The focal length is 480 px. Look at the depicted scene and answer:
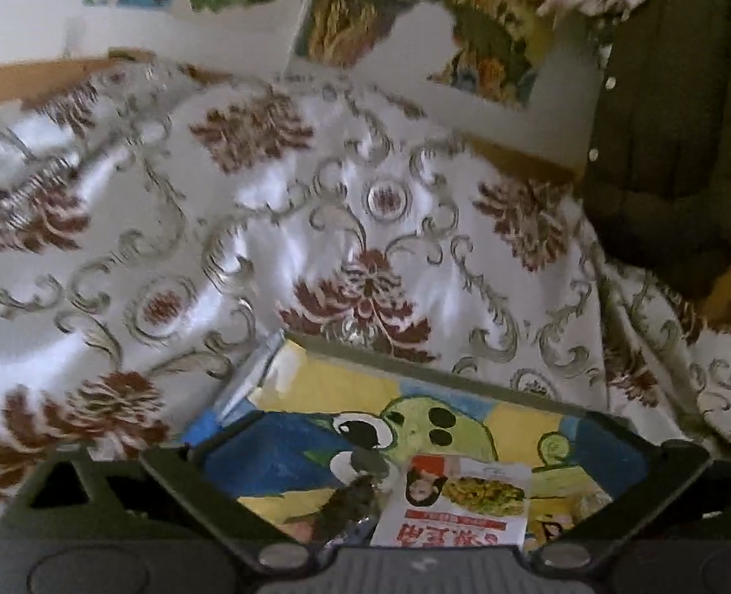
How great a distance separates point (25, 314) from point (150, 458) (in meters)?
0.323

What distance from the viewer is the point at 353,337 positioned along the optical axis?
0.483 meters

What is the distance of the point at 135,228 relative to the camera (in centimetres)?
45.6

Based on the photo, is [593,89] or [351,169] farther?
[593,89]

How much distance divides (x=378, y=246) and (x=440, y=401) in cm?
20.5

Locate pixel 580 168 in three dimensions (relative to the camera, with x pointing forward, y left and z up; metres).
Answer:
(1.049, -0.514, 0.315)

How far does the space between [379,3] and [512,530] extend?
0.982m

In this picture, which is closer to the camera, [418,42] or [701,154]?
[701,154]

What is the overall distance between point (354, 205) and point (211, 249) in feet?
0.600

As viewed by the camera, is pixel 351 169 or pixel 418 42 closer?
pixel 351 169

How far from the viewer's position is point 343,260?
52.8cm

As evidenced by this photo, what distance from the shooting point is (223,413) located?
335mm

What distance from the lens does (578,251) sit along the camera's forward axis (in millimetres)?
660

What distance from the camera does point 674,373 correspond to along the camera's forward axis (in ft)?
1.580

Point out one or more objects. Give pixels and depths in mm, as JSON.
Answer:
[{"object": "floral cloth", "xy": [316, 238], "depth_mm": 526}, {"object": "olive quilted jacket", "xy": [698, 122], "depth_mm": 586}, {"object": "shallow tray", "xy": [389, 366], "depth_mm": 437}]

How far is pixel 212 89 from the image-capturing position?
25.53 inches

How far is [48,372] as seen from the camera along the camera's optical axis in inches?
11.68

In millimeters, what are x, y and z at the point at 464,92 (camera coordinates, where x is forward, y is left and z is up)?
(972, -207, 450)
